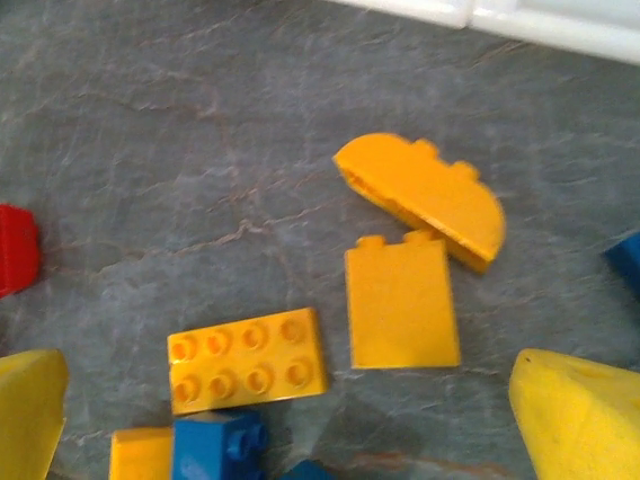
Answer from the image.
Question: To swap the smooth orange block at pixel (x=402, y=305) and the yellow eight-stud brick at pixel (x=247, y=356), which way should someone at the camera slide the smooth orange block at pixel (x=402, y=305), right or left?
Answer: Left.

Question: Is the smooth orange block at pixel (x=402, y=305)'s pixel column index in the image higher than the yellow eight-stud brick at pixel (x=247, y=356)'s?
Answer: Yes.

